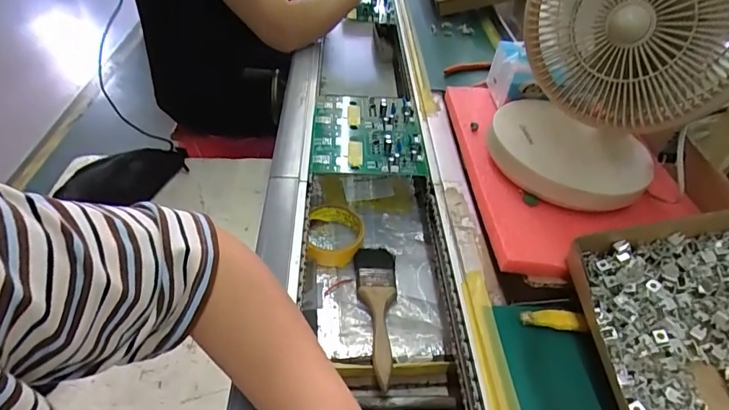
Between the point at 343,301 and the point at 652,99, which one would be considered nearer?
the point at 652,99

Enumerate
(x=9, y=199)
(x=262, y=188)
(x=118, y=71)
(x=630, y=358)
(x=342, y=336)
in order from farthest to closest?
(x=118, y=71) > (x=262, y=188) > (x=342, y=336) > (x=630, y=358) > (x=9, y=199)

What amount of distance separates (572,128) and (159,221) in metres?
0.45

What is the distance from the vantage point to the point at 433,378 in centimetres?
49.5

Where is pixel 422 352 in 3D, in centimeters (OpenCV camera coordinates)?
(6.5, 16.5, 50.6)

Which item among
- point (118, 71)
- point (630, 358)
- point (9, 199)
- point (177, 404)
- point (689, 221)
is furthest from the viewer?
point (118, 71)

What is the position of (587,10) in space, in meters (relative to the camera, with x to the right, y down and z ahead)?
(0.223, -0.195, 0.452)

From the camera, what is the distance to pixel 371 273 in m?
0.56

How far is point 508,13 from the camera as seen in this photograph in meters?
1.09

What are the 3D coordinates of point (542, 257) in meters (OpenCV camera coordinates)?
(0.178, 0.052, 0.452)

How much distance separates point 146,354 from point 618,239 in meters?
0.43

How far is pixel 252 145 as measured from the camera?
987 mm

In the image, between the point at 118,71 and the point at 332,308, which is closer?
the point at 332,308

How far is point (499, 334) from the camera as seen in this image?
0.42 meters

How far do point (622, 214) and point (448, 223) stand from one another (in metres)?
0.19

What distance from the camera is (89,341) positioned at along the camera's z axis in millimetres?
276

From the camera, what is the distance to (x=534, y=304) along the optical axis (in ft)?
1.47

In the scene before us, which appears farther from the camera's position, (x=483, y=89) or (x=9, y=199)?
(x=483, y=89)

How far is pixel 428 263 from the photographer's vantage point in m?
0.59

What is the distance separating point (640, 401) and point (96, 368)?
0.41 metres

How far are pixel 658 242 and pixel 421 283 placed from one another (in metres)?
0.26

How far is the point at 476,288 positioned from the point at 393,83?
2.098ft

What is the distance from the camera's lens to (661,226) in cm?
42.9
